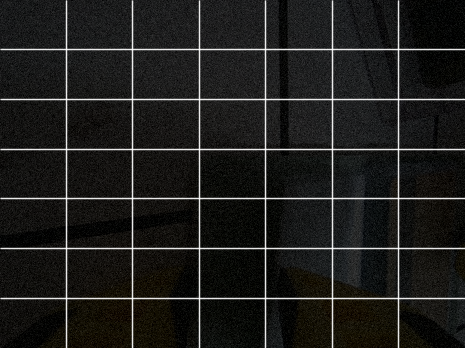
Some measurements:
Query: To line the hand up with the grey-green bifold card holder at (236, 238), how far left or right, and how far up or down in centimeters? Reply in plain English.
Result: The move is 0.0 centimetres to the right and 1.0 centimetres up.
